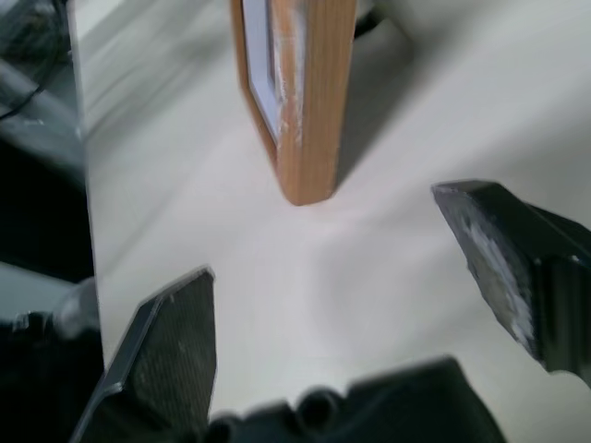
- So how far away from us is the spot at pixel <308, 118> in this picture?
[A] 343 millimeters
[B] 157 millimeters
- B
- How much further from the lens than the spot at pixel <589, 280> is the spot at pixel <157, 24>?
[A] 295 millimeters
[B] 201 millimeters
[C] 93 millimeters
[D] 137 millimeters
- A
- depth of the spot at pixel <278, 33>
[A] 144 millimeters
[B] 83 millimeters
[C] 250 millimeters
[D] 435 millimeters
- A
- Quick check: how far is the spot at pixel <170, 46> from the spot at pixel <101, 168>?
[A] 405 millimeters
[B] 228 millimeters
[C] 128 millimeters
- C
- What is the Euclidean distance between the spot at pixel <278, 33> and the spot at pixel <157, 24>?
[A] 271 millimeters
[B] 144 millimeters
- A
